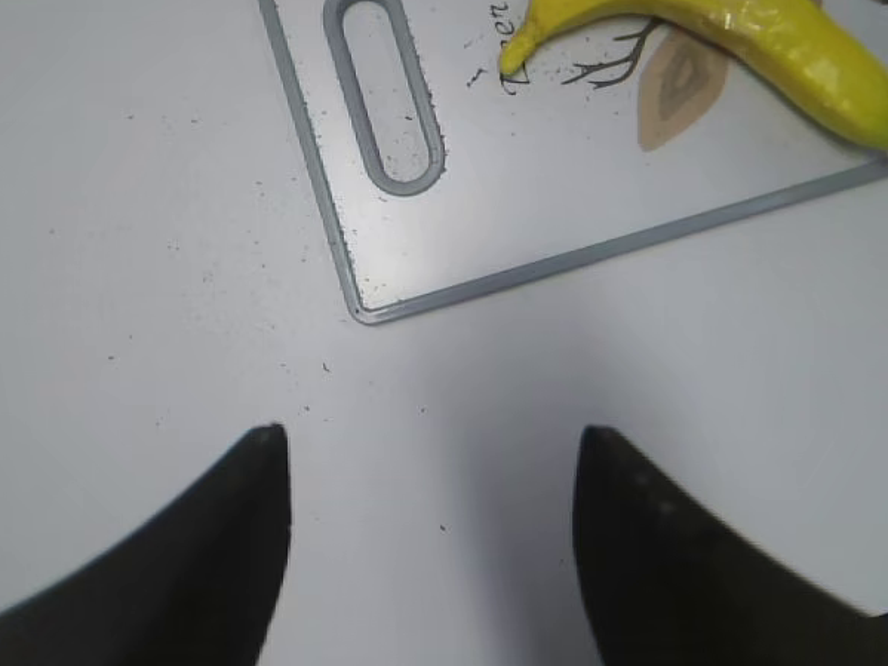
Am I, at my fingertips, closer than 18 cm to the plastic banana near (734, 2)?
no
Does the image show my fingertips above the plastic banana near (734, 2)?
no
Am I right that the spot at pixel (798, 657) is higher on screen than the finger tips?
no
